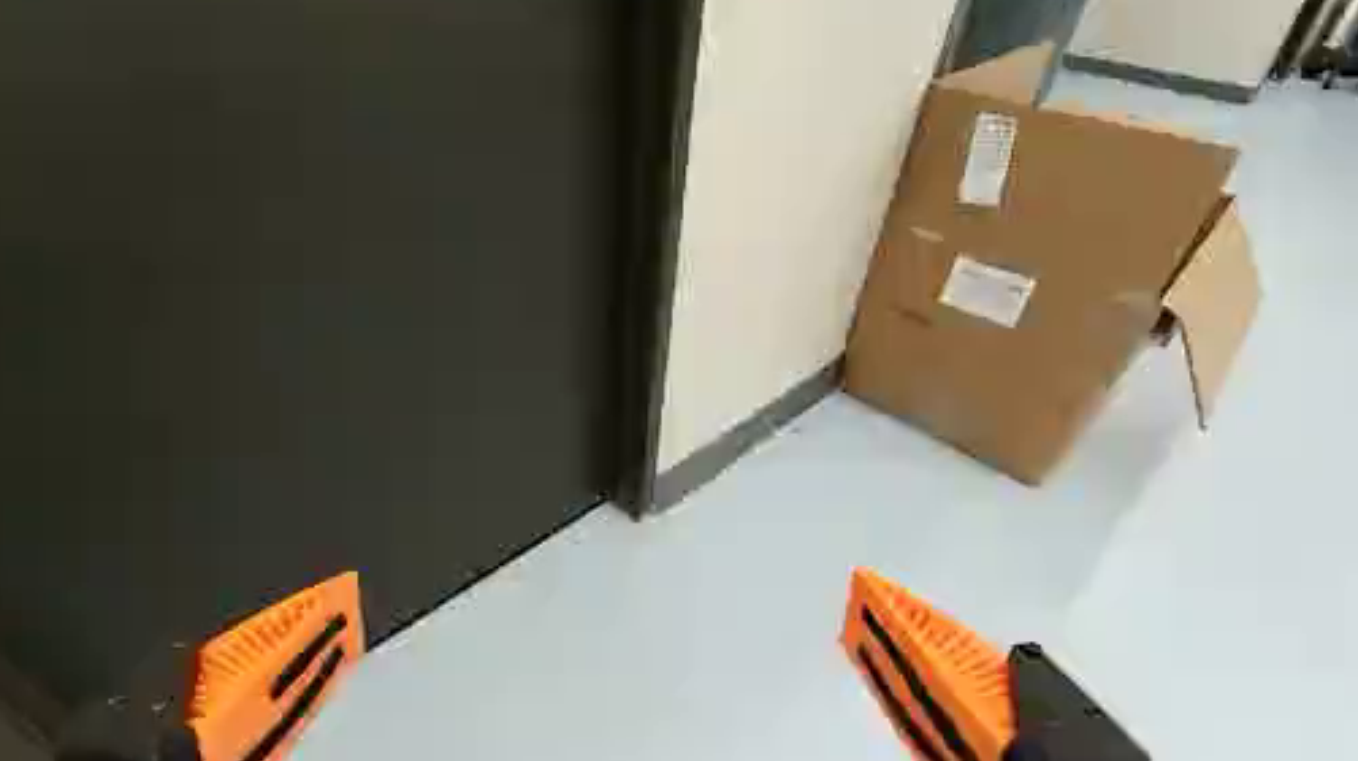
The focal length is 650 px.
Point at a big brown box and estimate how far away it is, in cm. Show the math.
Location: (1055, 236)
Opposite edges: (894, 200), (1233, 352)
Size in pixels = sqrt((1233 - 894)^2 + (352 - 200)^2) = 372 px
Actual size ≈ 71.5 cm
Distance = focal length * actual size / size in pixels = 650 * 71.5 / 372 = 124.9 cm
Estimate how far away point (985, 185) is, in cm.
120.2
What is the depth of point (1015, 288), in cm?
123.6
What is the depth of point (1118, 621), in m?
1.136
